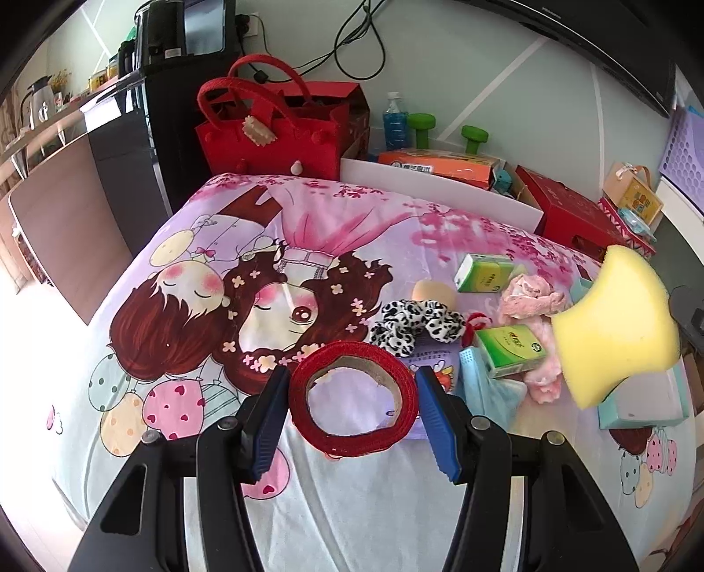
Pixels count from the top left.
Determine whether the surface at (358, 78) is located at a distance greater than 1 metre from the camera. No
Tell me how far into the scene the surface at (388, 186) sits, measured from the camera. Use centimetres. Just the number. 46.5
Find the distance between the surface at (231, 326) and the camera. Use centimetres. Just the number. 24.4
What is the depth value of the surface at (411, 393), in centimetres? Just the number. 11.3
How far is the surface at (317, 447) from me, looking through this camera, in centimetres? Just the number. 10.0
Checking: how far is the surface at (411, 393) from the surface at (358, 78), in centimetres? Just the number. 76.0
